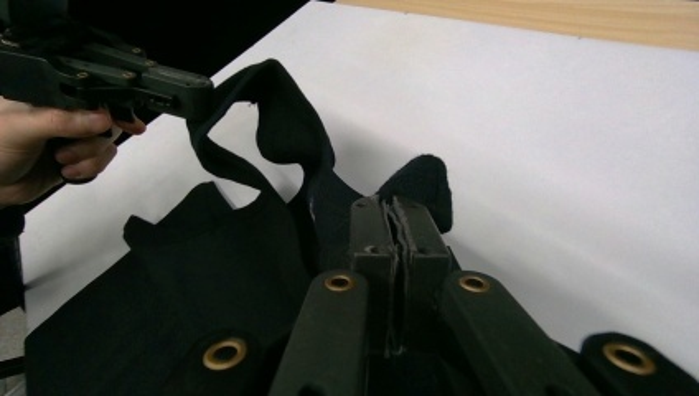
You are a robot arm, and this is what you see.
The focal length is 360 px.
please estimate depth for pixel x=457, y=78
32 cm
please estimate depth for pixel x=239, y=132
39 cm
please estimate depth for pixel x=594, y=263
19 cm
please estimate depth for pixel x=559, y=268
19 cm
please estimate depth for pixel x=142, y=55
24 cm
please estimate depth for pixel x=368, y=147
30 cm
